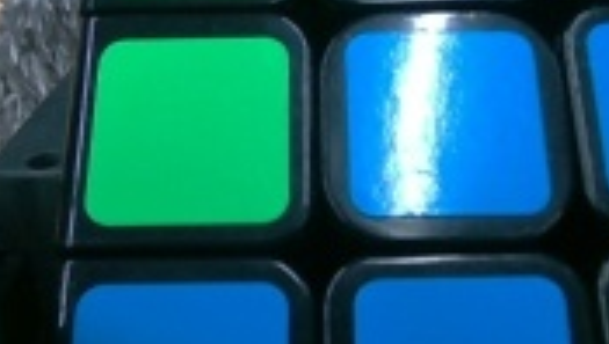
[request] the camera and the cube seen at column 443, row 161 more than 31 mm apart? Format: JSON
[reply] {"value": true}
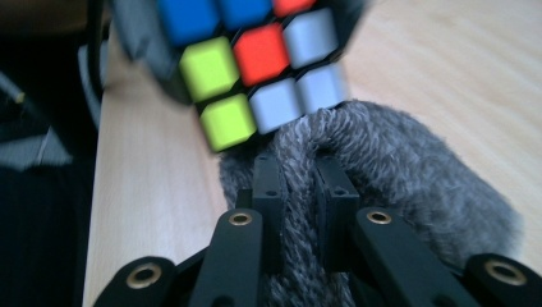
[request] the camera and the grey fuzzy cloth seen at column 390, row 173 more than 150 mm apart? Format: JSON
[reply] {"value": false}
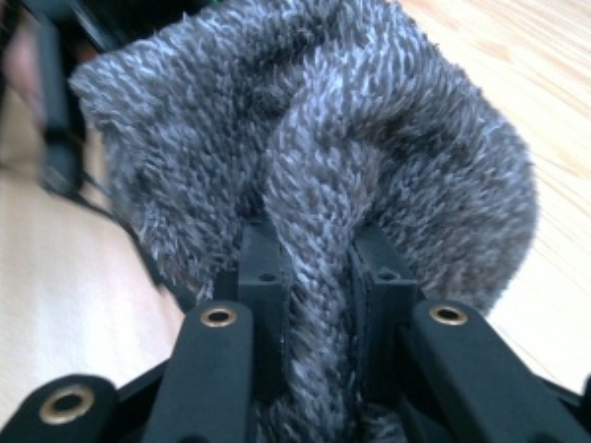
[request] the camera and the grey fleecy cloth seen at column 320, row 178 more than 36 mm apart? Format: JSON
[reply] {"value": true}
